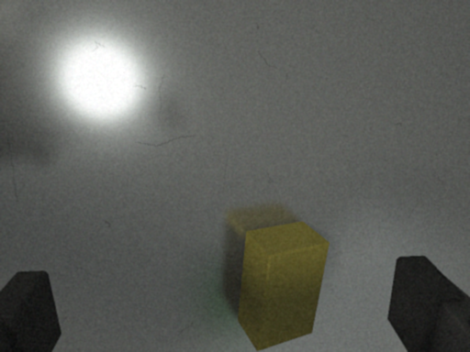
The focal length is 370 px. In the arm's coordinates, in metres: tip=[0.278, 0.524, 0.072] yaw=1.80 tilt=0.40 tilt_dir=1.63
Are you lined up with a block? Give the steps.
Block: pixel (281, 282)
Where the gripper would land: (149, 177)
Error right in the picture: about 0.061 m
Error up in the picture: about -0.066 m
Picture right, in the arm's axes = (cos(yaw), sin(yaw)) = (cos(1.80), sin(1.80)) = (-0.227, 0.974)
Picture up, in the arm's axes = (-sin(yaw), cos(yaw)) = (-0.974, -0.227)
Move = error right * picture right + error up * picture up = 0.061 * (-0.227, 0.974) + (-0.066) * (-0.974, -0.227) = (0.050, 0.074) m
Target = tip + move = (0.278, 0.524) + (0.050, 0.074) = (0.328, 0.598) m
Distance to move = sqrt(0.050^2 + 0.074^2) = 0.089 m
Lined up (within 0.02 m)? 0.089 >= 0.02, so no
